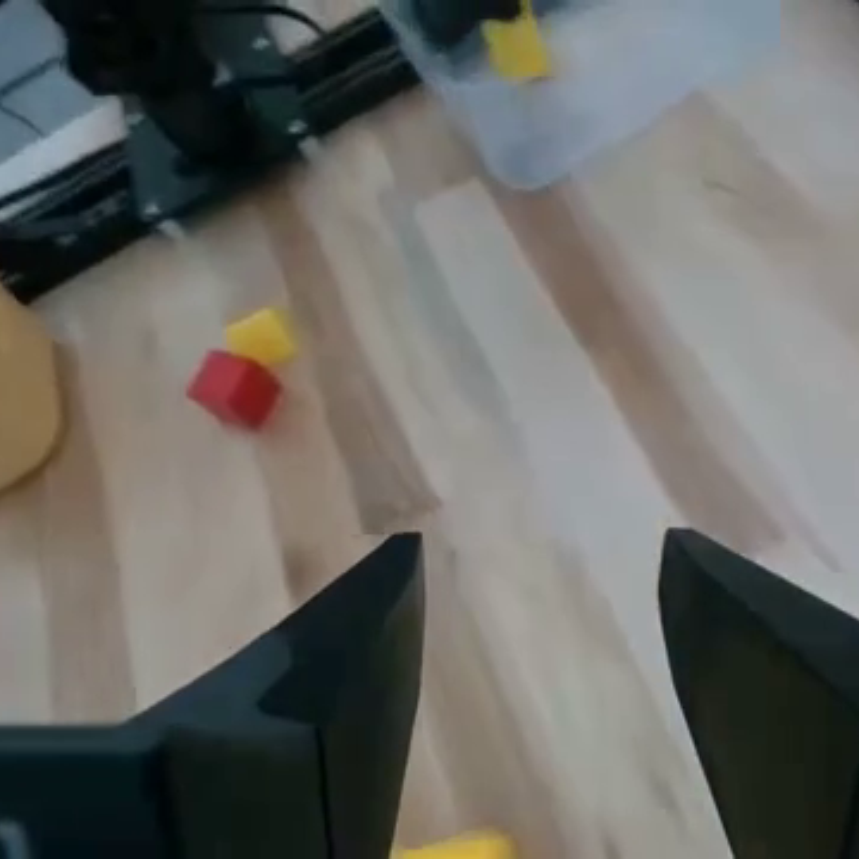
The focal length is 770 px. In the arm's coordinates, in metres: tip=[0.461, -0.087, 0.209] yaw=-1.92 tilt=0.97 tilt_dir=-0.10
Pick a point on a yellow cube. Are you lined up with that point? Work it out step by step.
Yellow cube: pixel (261, 342)
Spot straight below the gripper: (695, 783)
Error right in the picture ~ -0.199 m
Error up in the picture ~ 0.229 m
Picture right, in the arm's axes = (cos(yaw), sin(yaw)) = (cos(-1.92), sin(-1.92)) = (-0.342, -0.940)
Picture up, in the arm's axes = (-sin(yaw), cos(yaw)) = (0.940, -0.342)
Move = error right * picture right + error up * picture up = -0.199 * (-0.342, -0.940) + 0.229 * (0.940, -0.342) = (0.283, 0.109) m
Goal = tip + move = (0.461, -0.087) + (0.283, 0.109) = (0.744, 0.022) m
Distance to move = sqrt(0.283**2 + 0.109**2) = 0.303 m
Lined up (within 0.02 m)? 0.303 >= 0.02, so no
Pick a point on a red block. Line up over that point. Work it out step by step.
Red block: pixel (235, 385)
Spot straight below the gripper: (695, 783)
Error right in the picture ~ -0.202 m
Error up in the picture ~ 0.192 m
Picture right, in the arm's axes = (cos(yaw), sin(yaw)) = (cos(-1.92), sin(-1.92)) = (-0.342, -0.940)
Picture up, in the arm's axes = (-sin(yaw), cos(yaw)) = (0.940, -0.342)
Move = error right * picture right + error up * picture up = -0.202 * (-0.342, -0.940) + 0.192 * (0.940, -0.342) = (0.250, 0.124) m
Goal = tip + move = (0.461, -0.087) + (0.250, 0.124) = (0.711, 0.037) m
Distance to move = sqrt(0.250**2 + 0.124**2) = 0.279 m
Lined up to begin with (within 0.02 m)? 0.279 >= 0.02, so no
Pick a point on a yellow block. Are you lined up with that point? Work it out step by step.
Yellow block: pixel (516, 44)
Spot straight below the gripper: (695, 783)
Error right in the picture ~ -0.041 m
Error up in the picture ~ 0.401 m
Picture right, in the arm's axes = (cos(yaw), sin(yaw)) = (cos(-1.92), sin(-1.92)) = (-0.342, -0.940)
Picture up, in the arm's axes = (-sin(yaw), cos(yaw)) = (0.940, -0.342)
Move = error right * picture right + error up * picture up = -0.041 * (-0.342, -0.940) + 0.401 * (0.940, -0.342) = (0.391, -0.099) m
Goal = tip + move = (0.461, -0.087) + (0.391, -0.099) = (0.852, -0.186) m
Distance to move = sqrt(0.391**2 + (-0.099)**2) = 0.403 m
Lined up (within 0.02 m)? 0.403 >= 0.02, so no
